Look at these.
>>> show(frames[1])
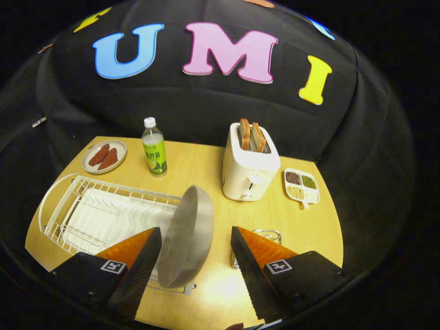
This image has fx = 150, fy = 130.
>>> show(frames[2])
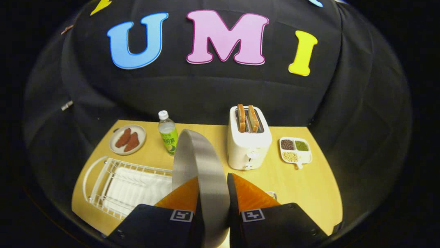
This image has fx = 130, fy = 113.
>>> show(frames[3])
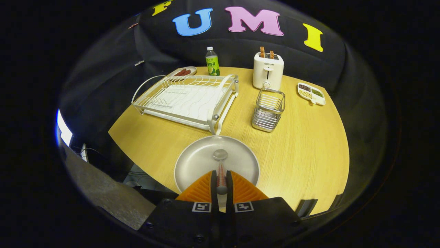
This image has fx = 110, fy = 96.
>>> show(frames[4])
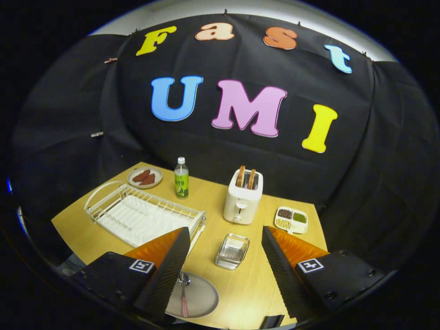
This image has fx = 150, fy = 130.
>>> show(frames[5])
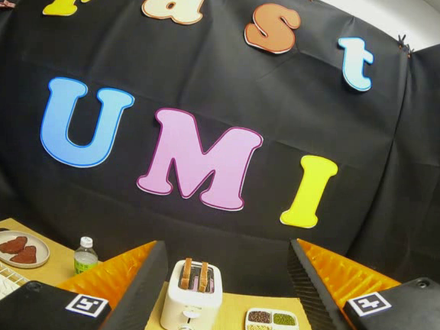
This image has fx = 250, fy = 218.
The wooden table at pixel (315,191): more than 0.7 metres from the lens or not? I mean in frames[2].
No.
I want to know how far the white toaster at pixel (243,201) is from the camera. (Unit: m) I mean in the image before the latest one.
Around 0.469 metres.
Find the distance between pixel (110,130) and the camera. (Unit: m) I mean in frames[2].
Around 0.547 metres.
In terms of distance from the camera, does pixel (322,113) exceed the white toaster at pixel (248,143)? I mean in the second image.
Yes.
